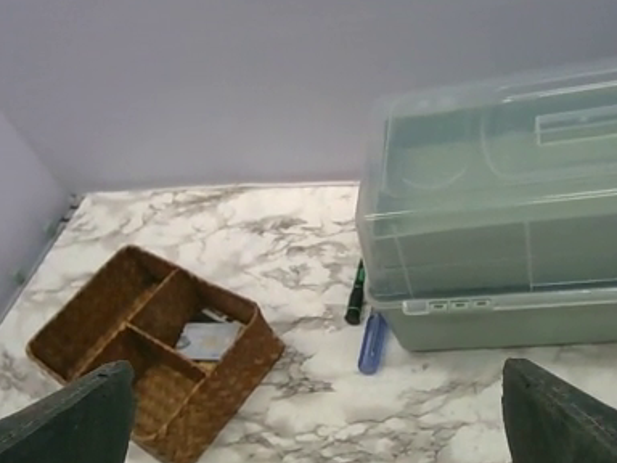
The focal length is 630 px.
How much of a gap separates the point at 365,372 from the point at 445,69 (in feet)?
1.191

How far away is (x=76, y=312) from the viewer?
0.817m

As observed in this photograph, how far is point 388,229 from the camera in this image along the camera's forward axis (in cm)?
54.9

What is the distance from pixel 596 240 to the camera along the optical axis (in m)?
0.512

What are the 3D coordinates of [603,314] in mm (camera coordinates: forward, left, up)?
(574, -277, -77)

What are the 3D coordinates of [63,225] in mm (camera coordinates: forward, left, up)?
(1094, 416, 8)

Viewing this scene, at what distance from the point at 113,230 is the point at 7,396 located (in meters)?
0.298

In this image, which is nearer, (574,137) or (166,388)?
(574,137)

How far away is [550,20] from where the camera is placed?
0.668m

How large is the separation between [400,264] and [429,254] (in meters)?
0.030

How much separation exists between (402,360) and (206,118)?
456mm

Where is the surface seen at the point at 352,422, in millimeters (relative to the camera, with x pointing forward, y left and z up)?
(654, -47, -203)

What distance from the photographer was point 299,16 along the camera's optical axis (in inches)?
29.69

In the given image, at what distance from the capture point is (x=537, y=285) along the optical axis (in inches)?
22.05

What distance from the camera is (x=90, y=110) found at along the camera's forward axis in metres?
0.977

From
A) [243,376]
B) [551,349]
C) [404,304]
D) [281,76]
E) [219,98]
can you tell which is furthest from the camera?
[219,98]

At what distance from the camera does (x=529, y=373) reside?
0.126 metres

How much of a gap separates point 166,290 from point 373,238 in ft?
1.063

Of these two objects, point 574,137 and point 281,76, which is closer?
point 574,137

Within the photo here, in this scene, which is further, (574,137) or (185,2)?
(185,2)

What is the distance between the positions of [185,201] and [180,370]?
0.336m

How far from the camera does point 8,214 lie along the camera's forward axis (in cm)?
104.0

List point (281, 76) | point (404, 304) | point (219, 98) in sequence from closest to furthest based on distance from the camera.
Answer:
point (404, 304) → point (281, 76) → point (219, 98)
